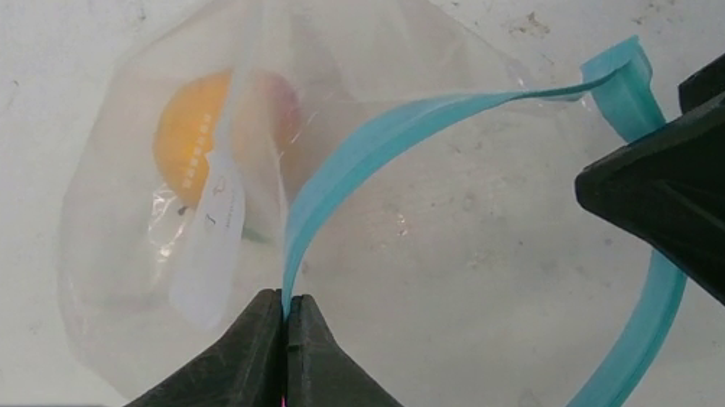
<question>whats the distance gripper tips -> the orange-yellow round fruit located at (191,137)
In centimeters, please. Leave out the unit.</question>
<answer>20.5</answer>
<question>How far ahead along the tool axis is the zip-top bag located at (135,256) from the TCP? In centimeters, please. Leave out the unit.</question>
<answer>14.9</answer>
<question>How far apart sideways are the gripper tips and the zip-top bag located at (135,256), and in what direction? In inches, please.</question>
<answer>4.1 to the left</answer>
